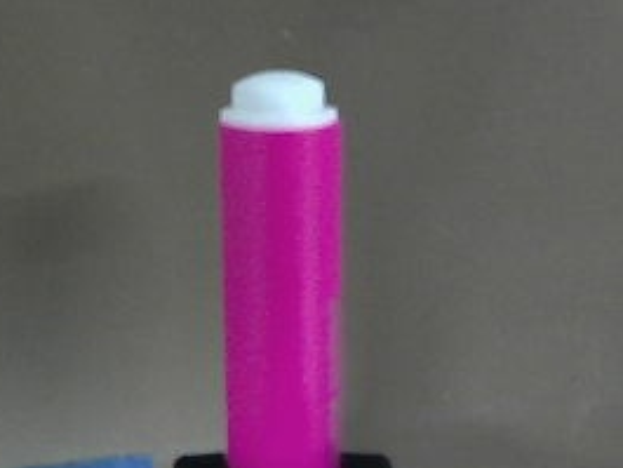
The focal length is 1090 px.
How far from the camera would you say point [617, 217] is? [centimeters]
18.2 cm
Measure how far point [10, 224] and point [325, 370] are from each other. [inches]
2.6 in
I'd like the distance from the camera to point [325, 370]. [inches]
5.8 in
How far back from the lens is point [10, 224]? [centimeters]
18.2 cm
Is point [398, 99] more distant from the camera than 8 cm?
yes
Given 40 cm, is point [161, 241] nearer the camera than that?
yes
